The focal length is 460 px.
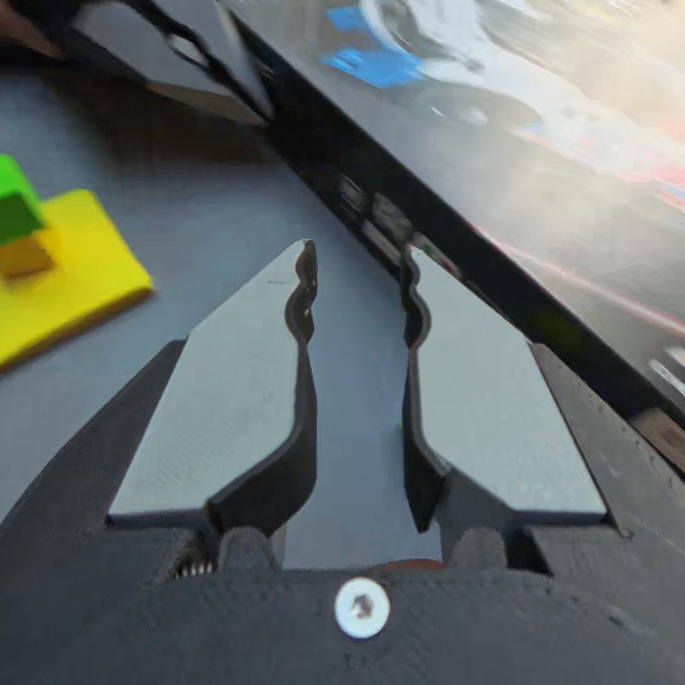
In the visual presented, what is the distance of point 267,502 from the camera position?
73 mm

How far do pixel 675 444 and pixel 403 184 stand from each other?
14.5cm

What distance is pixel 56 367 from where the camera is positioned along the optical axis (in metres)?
0.217

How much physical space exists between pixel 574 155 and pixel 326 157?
12.8cm

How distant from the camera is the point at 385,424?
0.218 m

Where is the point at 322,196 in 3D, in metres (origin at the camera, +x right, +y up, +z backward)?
(-0.012, 0.091, -0.271)

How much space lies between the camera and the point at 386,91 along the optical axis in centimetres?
21.9

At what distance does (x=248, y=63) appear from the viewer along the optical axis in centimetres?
24.2

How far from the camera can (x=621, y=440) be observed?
0.075 meters

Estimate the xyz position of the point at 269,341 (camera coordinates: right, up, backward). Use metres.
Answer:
(-0.015, 0.001, -0.095)

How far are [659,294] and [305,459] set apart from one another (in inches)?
6.53

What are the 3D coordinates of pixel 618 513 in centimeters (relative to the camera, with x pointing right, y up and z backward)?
(3.9, -2.3, -6.5)

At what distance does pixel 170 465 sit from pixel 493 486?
0.048 meters

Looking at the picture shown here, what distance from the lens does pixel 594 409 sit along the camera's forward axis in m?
0.080

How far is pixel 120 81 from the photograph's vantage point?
309 millimetres

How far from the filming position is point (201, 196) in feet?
0.884

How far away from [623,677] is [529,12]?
343mm
